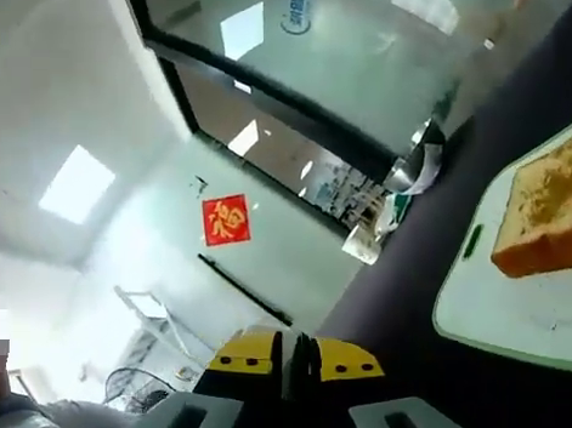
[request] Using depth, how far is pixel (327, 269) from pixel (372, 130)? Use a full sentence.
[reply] The straight-line distance between pixel (327, 269) and pixel (372, 130) is 3.6 ft.
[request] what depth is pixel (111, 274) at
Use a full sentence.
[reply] The z-distance from the camera to pixel (111, 274) is 5.6 ft.
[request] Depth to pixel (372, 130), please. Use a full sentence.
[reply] From the viewpoint of this photo, pixel (372, 130) is 2.7 ft away.
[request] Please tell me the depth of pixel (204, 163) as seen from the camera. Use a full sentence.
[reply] The image puts pixel (204, 163) at a depth of 6.1 ft.
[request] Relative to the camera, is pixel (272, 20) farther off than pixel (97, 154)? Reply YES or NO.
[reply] NO.
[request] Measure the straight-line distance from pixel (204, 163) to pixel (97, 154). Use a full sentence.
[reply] distance from pixel (204, 163) to pixel (97, 154) is roughly 2.7 ft
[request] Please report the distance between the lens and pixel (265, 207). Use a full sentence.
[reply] Pixel (265, 207) has a depth from the camera of 5.8 ft.
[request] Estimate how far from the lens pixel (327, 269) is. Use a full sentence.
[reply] Relative to the camera, pixel (327, 269) sits at a depth of 5.5 ft.
